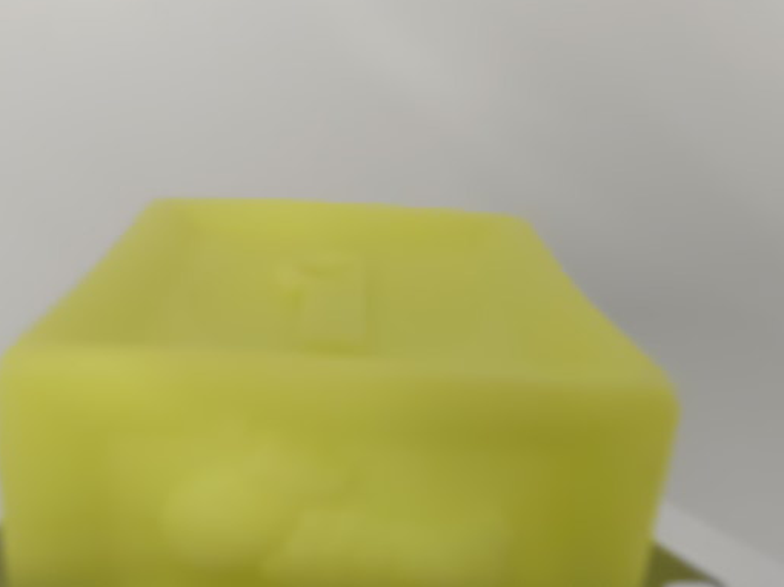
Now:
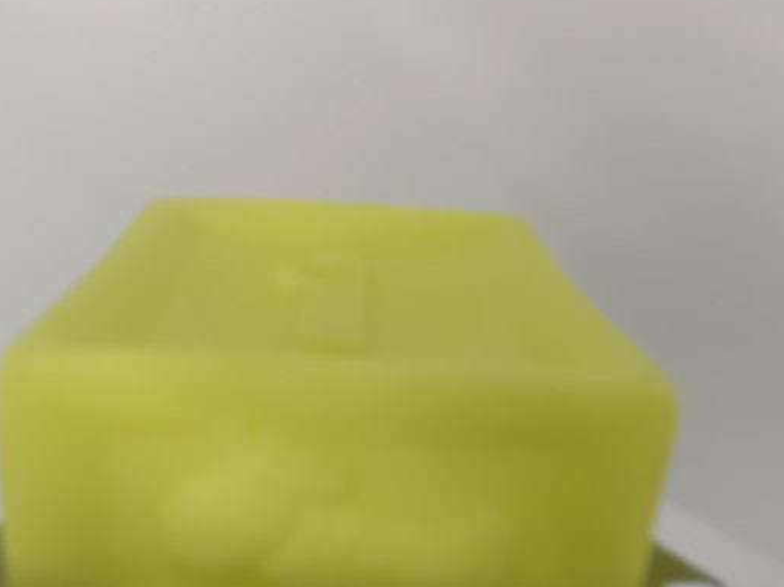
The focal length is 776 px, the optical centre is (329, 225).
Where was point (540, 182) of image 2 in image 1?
[585, 217]
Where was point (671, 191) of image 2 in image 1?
[743, 228]
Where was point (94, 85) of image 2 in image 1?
[47, 102]
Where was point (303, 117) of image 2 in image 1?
[300, 140]
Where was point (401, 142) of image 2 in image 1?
[419, 169]
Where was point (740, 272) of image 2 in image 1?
out of view
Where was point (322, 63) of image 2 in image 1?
[323, 75]
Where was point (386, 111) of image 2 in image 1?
[401, 133]
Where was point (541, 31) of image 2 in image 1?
[590, 36]
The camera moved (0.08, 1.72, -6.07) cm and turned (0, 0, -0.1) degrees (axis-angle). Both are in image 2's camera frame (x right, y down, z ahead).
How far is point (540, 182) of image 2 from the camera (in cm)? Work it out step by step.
Same point in image 1: (585, 217)
Lens distortion: small
With the camera's turn undone = (585, 217) rotated by (0, 0, 0.1) degrees = (585, 217)
Shift in x = 585 - 540 = 45 px
Pixels from centre = 585 - 329 = 256 px
Depth = (focal length * move right - pixels from centre * move ahead) / shift = (776 * 0.08 - 256 * (-6.07)) / 45 = (62.08 - (-1553.92)) / 45 = 1616 / 45 = 35.9 cm
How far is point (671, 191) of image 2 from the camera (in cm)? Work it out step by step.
Same point in image 1: (743, 228)
Lens distortion: small
With the camera's turn undone = (743, 228) rotated by (0, 0, 0.1) degrees = (743, 229)
Shift in x = 743 - 671 = 72 px
Pixels from centre = 743 - 329 = 414 px
Depth = (focal length * move right - pixels from centre * move ahead) / shift = (776 * 0.08 - 414 * (-6.07)) / 72 = (62.08 - (-2512.98)) / 72 = 2575.06 / 72 = 35.8 cm
